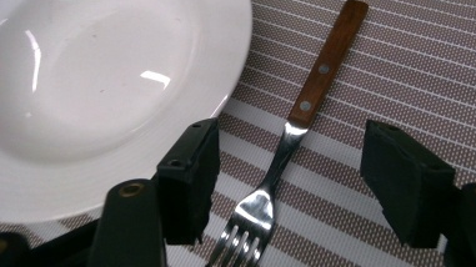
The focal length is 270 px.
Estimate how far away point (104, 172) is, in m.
0.140
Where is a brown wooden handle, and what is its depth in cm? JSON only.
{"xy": [354, 11], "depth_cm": 18.2}
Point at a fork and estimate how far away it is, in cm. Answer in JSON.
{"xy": [244, 240], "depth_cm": 14.7}
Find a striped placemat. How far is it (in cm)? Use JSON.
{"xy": [421, 76], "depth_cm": 16.9}
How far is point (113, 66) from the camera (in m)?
0.193
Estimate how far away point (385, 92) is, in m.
0.168
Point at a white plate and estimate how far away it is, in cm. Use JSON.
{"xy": [125, 38], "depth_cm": 20.0}
